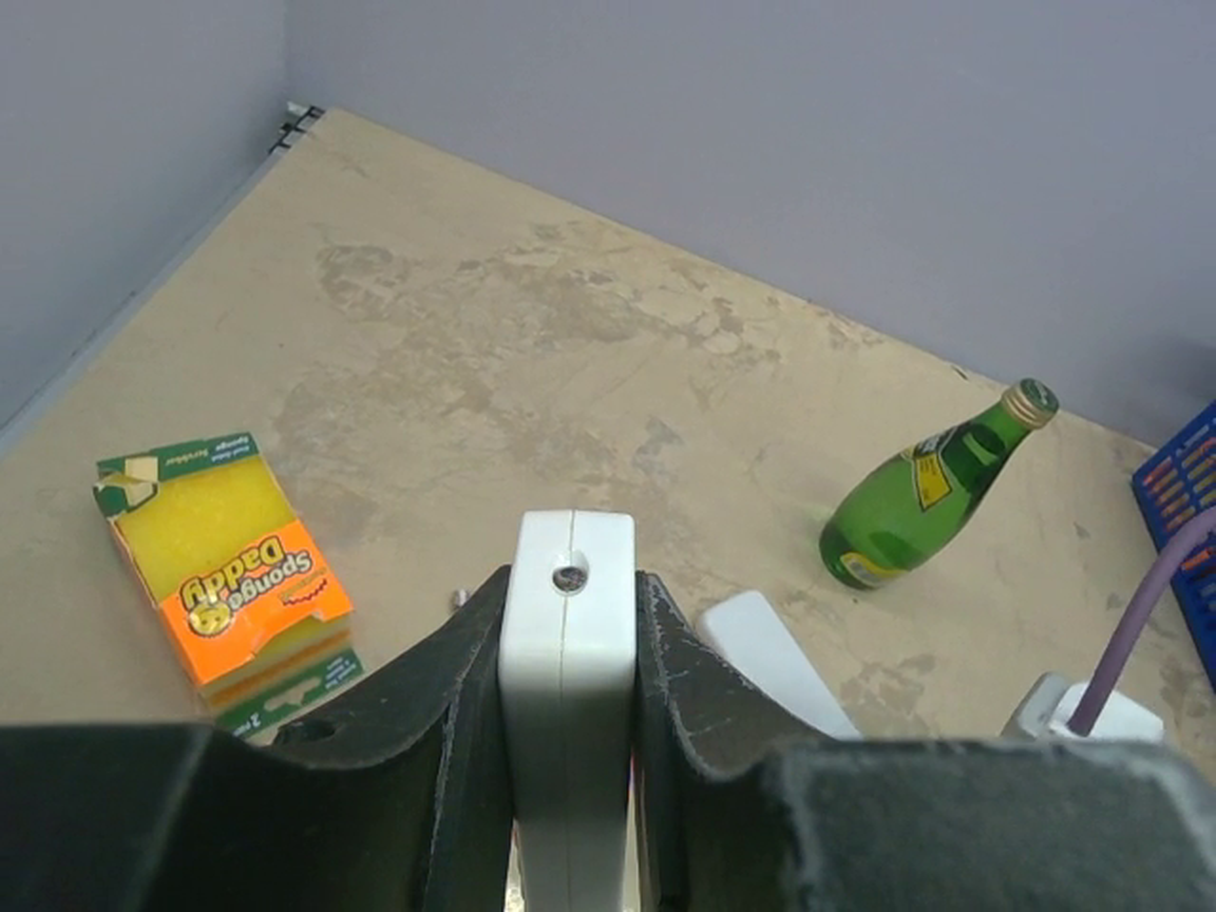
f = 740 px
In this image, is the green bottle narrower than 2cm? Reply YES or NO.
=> NO
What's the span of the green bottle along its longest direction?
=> 19cm
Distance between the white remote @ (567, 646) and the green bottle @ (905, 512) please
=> 41cm
